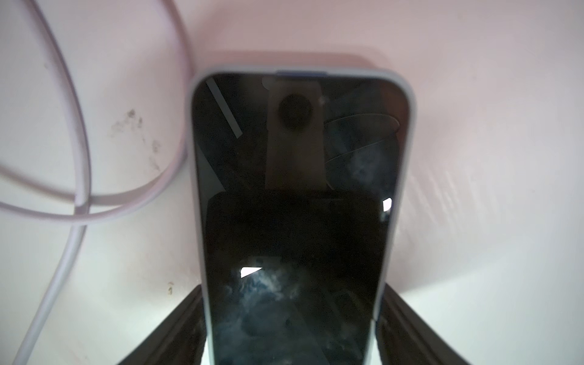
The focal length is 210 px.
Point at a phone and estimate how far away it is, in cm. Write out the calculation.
Pixel: (272, 311)
Edge pixels: (195, 215), (396, 215)
Apparent span = 396 - 195 = 201 px
Physical span: about 7.3 cm
Distance = focal length * physical span / apparent span = 210 * 7.3 / 201 = 7.6 cm
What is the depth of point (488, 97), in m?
0.071
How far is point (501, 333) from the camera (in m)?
0.099
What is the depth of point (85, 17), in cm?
7.0
